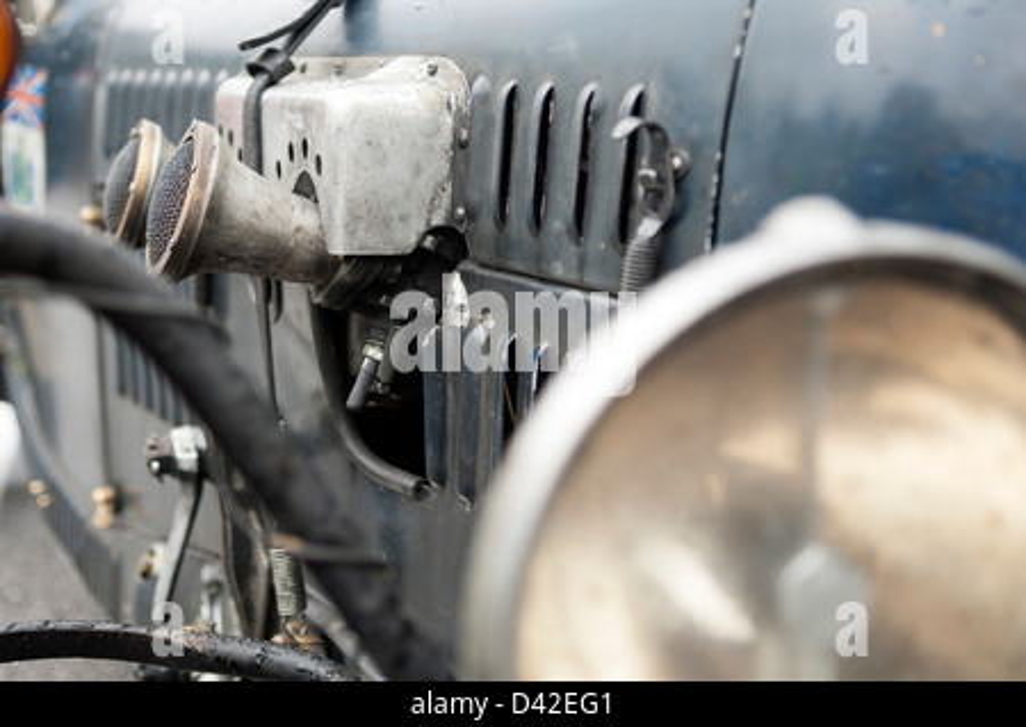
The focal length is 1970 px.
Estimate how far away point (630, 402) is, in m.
0.944
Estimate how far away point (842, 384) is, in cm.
98.8
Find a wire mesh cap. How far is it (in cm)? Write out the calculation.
Position in the image: (169, 201)
Edge pixels: (151, 263), (190, 137)
Span in pixels = √((190 − 151)² + (263 − 137)²) = 132 px
Real span ≈ 9.5 cm
Distance = focal length × real span ÷ span in pixels = 1970 × 9.5 ÷ 132 = 141.8 cm
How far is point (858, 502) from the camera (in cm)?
99.6
